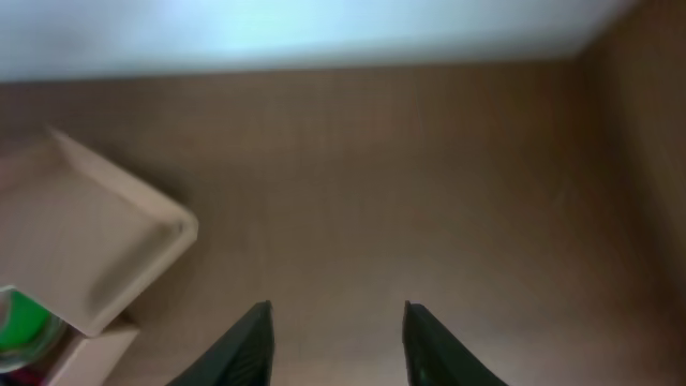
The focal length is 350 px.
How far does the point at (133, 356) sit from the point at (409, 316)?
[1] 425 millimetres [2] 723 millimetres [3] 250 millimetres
1
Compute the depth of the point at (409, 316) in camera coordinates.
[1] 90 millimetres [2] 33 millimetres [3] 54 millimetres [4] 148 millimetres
1
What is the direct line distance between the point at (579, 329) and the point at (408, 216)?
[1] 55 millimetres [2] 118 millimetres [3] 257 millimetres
3
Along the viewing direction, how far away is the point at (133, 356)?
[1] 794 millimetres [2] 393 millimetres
2
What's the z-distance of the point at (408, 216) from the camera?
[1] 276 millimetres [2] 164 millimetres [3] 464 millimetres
3
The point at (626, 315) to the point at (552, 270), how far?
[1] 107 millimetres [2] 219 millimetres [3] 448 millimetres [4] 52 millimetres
1
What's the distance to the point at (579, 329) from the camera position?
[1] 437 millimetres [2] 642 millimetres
1
